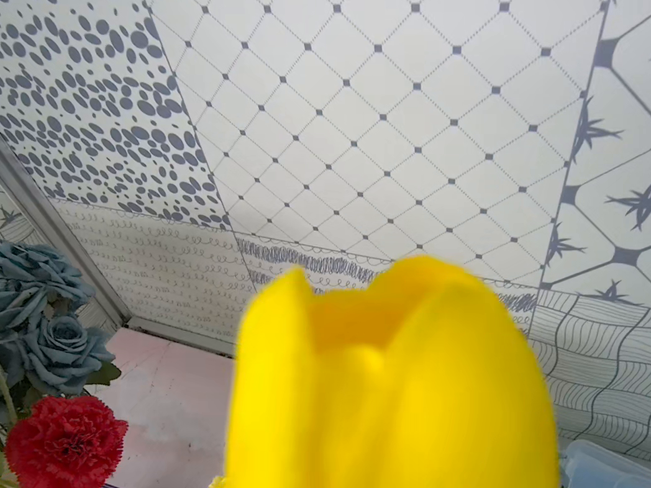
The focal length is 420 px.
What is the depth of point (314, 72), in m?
0.392
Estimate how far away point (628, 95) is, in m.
0.318
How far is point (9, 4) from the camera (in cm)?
46.2
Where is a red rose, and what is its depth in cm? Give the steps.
Position in the image: (63, 449)
Endpoints: (29, 417), (105, 481)
Apparent size = √((105 - 29)² + (481 - 417)²) = 99 px
Physical size ≈ 7.0 cm
Distance from the camera = focal length · physical size / apparent size = 420 · 7.0 / 99 = 29.7 cm
